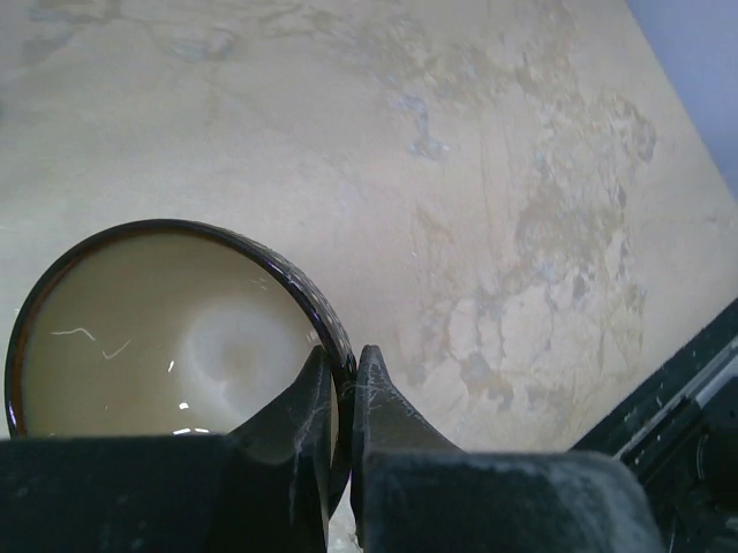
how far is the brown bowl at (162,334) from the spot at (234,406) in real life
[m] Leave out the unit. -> 0.036
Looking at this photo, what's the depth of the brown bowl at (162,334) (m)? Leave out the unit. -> 0.155
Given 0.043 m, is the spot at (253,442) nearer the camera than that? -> no
